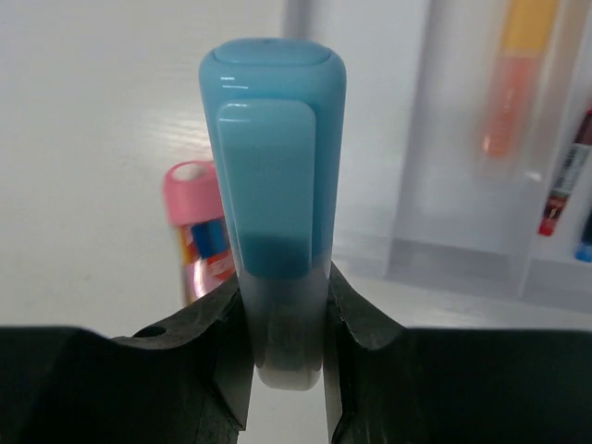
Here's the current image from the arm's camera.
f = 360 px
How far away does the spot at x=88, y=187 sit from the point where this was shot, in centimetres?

I'd estimate 29.0 centimetres.

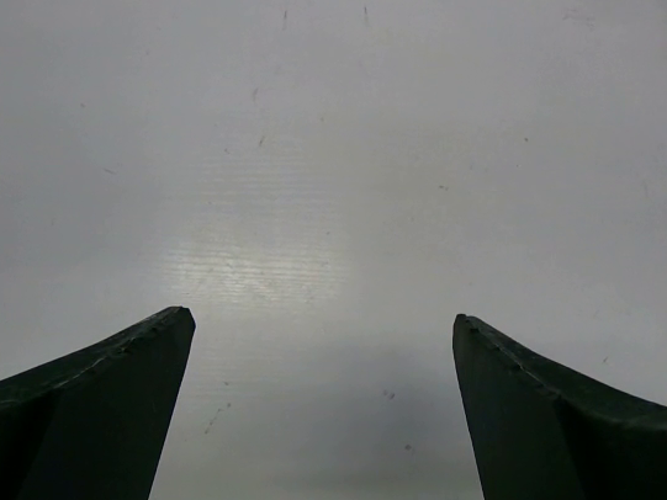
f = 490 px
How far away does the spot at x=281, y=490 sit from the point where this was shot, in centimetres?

I'd estimate 33.7 centimetres.

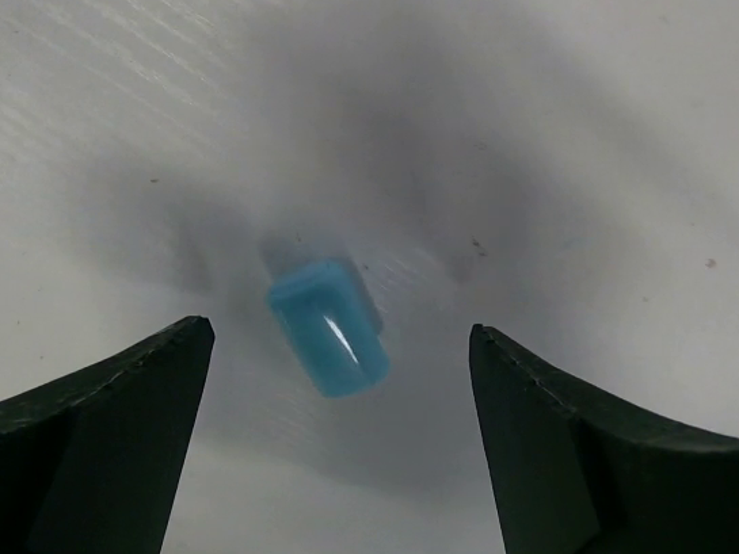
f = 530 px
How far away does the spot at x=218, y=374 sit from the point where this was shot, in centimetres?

I'd estimate 17.4 centimetres.

